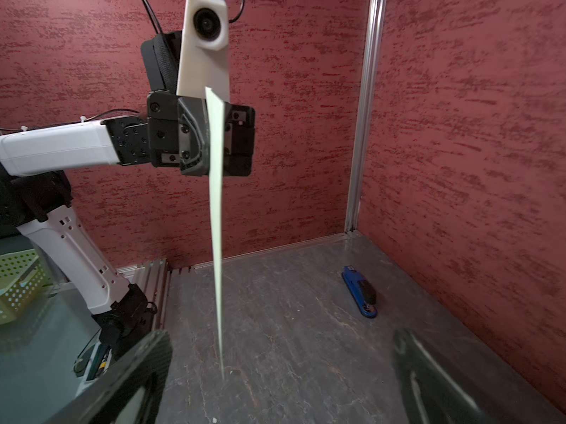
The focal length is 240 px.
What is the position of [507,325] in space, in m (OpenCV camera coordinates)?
(0.481, 0.226, 0.523)

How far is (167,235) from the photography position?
785mm

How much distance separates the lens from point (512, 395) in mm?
465

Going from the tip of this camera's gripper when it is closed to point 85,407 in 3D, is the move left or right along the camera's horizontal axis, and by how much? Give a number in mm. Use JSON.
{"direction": "left", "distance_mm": 47}

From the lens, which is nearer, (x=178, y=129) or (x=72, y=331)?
(x=178, y=129)

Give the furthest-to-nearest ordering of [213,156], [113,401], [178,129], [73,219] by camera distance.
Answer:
[73,219] → [178,129] → [213,156] → [113,401]

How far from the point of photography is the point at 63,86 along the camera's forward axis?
0.55 meters

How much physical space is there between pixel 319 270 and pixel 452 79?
0.57 m

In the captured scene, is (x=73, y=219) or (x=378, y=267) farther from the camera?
(x=378, y=267)

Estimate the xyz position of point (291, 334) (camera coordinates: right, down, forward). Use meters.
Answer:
(0.020, 0.273, 0.573)

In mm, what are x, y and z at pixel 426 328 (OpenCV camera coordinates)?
(345, 262, 586)

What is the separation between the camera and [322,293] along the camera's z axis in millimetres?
683

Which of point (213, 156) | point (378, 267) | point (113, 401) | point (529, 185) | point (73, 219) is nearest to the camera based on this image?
point (113, 401)

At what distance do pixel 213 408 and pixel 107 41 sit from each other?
0.78 m

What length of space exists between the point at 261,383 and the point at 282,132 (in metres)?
0.64

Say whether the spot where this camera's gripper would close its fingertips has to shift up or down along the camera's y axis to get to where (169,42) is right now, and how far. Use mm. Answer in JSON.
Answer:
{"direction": "up", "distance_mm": 228}

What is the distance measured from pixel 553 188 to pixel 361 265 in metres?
0.47

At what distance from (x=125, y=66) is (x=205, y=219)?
1.468 feet

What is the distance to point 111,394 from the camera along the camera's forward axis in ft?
0.21

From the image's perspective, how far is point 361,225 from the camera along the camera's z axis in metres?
0.97

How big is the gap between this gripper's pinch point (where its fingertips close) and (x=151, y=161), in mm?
208

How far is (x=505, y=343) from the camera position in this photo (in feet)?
1.75

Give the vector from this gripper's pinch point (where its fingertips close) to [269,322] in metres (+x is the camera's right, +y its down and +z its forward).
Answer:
(-0.034, 0.209, 0.505)

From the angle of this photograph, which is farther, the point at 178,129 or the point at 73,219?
the point at 73,219

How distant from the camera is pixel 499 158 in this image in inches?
19.13

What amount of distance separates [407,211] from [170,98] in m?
0.72

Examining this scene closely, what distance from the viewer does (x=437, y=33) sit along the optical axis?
0.56m
